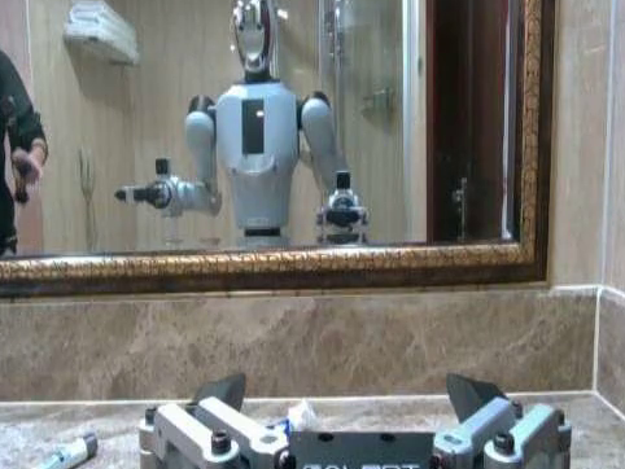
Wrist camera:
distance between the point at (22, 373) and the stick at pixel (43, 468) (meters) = 0.241
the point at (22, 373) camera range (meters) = 0.686
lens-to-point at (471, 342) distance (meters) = 0.632
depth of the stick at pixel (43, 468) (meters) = 0.499
